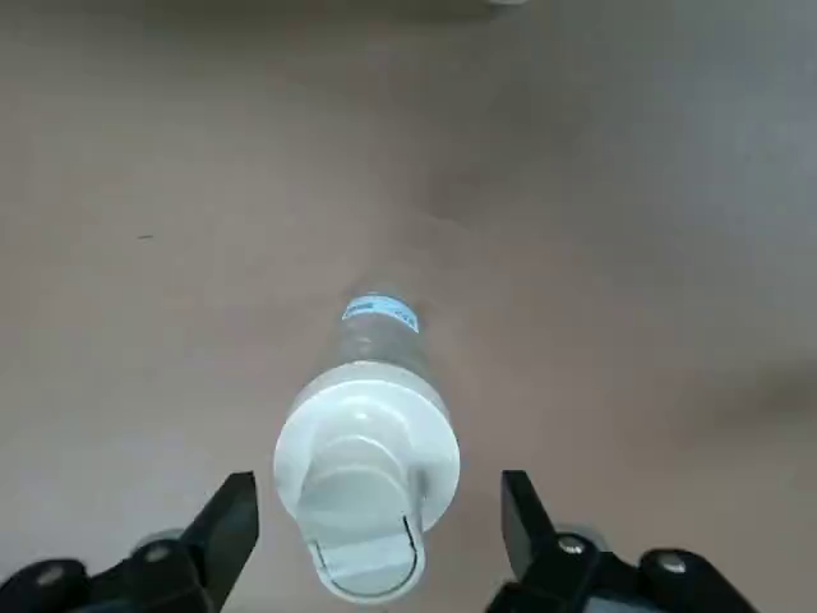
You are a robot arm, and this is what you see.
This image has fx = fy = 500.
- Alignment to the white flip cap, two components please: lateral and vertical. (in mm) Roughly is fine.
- 1 mm to the left, 20 mm up
